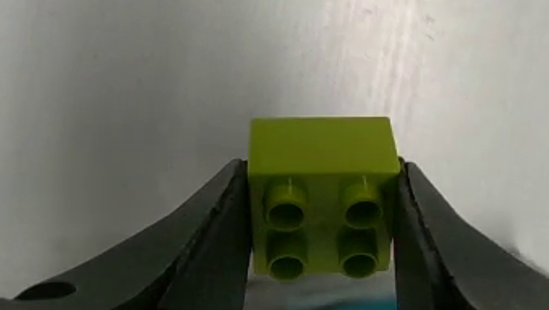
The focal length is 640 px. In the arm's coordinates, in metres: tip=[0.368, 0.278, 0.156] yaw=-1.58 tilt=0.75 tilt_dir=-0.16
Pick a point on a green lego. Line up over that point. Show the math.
Green lego: pixel (321, 174)
Spot straight below the gripper: (324, 177)
Offset right in the image ≈ -0.002 m
Offset up in the image ≈ 0.005 m
Image right, in the arm's axes = (cos(yaw), sin(yaw)) = (cos(-1.58), sin(-1.58)) = (-0.009, -1.000)
Image up, in the arm's axes = (-sin(yaw), cos(yaw)) = (1.000, -0.009)
Move = offset right · image right + offset up · image up = -0.002 · (-0.009, -1.000) + 0.005 · (1.000, -0.009) = (0.005, 0.002) m
New position = tip + move = (0.368, 0.278) + (0.005, 0.002) = (0.373, 0.280) m
Length of the move = √(0.005² + 0.002²) = 0.005 m
Lined up before the move (within 0.02 m)? 0.005 < 0.02, so yes
